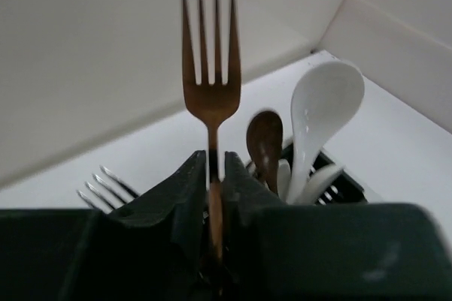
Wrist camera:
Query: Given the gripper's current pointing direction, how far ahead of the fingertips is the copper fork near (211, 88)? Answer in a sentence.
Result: The axial distance from the jaws to the copper fork near (211, 88) is 2.8 centimetres.
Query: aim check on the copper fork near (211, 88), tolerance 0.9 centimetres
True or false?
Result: False
